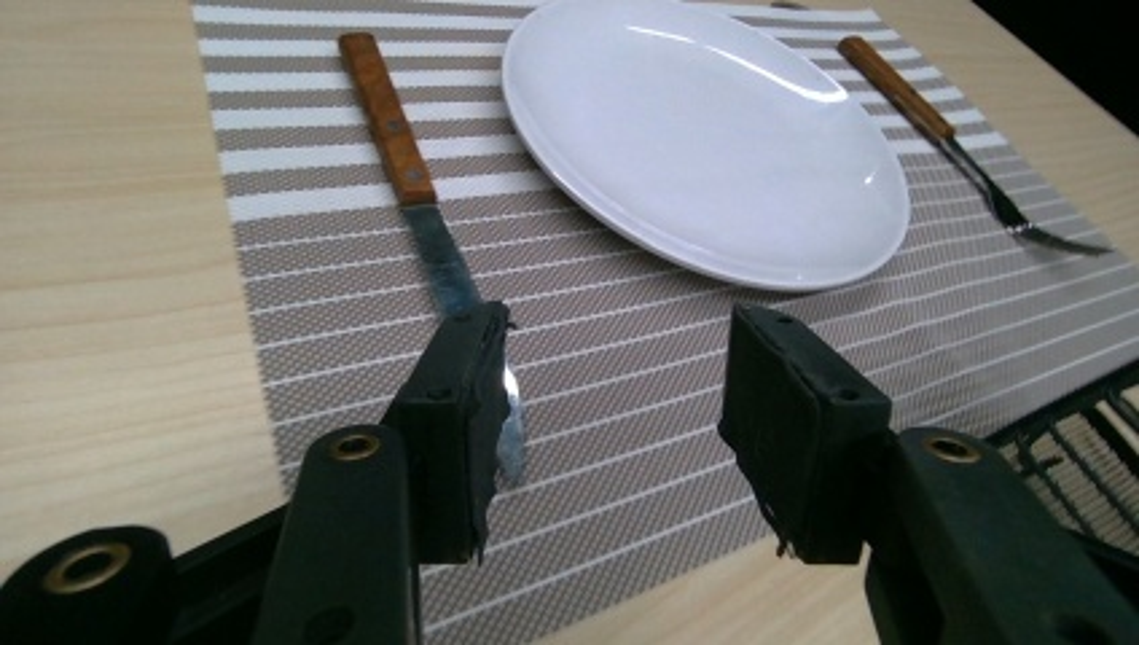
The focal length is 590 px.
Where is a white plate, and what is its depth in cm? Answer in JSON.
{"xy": [699, 138], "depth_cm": 28.2}
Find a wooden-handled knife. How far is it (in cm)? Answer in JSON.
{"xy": [406, 149], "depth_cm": 22.0}
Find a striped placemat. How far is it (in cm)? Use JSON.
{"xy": [296, 181], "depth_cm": 20.9}
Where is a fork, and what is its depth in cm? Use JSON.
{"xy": [944, 127], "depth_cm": 34.4}
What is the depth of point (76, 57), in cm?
21.5
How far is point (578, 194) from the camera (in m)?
0.22
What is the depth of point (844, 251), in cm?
25.2
